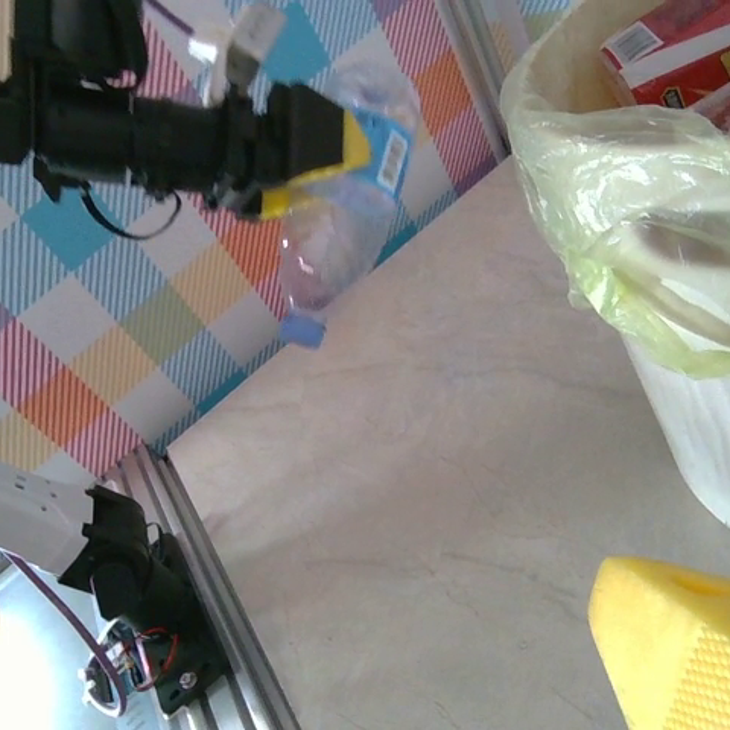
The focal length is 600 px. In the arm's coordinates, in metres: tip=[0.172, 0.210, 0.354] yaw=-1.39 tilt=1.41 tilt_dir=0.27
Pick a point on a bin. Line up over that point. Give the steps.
Bin: pixel (656, 206)
Going straight down, the gripper lands: below the picture
Error right in the picture ≈ 0.111 m
Error up in the picture ≈ 0.137 m
Picture right, in the arm's axes = (cos(yaw), sin(yaw)) = (cos(-1.39), sin(-1.39)) = (0.180, -0.984)
Picture up, in the arm's axes = (-sin(yaw), cos(yaw)) = (0.984, 0.180)
Move = error right × picture right + error up × picture up = 0.111 × (0.180, -0.984) + 0.137 × (0.984, 0.180) = (0.155, -0.085) m
Target = tip + move = (0.172, 0.210) + (0.155, -0.085) = (0.327, 0.125) m
Distance to move = √(0.155² + (-0.085)²) = 0.177 m
Lined up before moving (within 0.02 m)? 0.177 ≥ 0.02, so no
